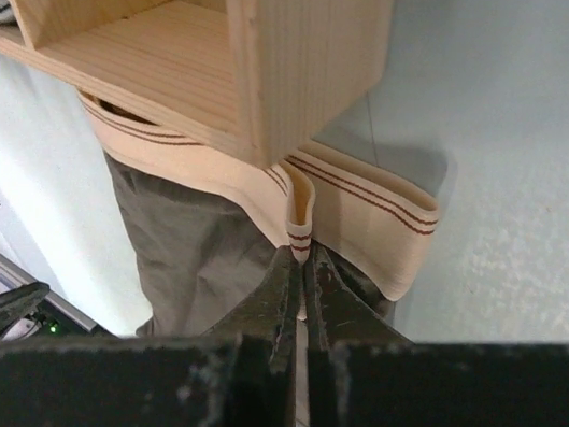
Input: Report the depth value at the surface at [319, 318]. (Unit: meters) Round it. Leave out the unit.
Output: 0.09
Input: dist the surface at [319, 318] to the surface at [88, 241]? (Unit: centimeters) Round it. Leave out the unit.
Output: 32
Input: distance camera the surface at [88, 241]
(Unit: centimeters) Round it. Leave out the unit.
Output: 36
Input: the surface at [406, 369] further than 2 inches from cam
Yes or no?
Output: no
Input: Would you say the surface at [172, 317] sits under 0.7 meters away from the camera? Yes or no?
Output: yes
